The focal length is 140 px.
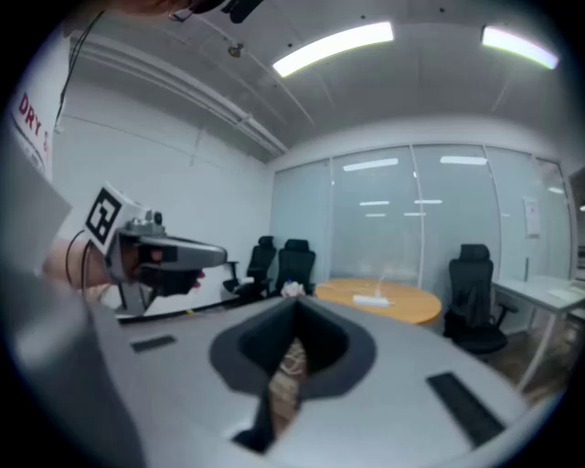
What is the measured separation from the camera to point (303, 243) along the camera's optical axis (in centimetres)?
185.0

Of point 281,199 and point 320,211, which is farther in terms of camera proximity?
point 281,199

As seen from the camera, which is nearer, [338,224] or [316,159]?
[338,224]

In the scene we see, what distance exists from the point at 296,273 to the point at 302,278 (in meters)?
0.09

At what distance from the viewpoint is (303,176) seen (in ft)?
6.92

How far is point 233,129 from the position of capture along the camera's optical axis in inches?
77.21

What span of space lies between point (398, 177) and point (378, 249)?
887 millimetres

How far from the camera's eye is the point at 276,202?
2353mm

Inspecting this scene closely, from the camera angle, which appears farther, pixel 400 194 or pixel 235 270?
pixel 235 270

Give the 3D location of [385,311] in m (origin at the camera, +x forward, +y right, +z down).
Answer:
(0.626, 0.503, 0.452)

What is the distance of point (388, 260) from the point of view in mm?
1343

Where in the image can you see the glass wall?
(411,210)

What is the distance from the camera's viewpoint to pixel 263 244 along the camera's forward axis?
7.226ft

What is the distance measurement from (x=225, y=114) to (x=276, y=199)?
1514 mm

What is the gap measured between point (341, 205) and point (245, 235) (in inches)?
61.67

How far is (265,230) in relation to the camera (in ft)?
8.02

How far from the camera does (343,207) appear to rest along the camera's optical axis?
1704 millimetres

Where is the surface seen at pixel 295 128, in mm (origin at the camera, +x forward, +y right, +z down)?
(2322, 6, -1989)
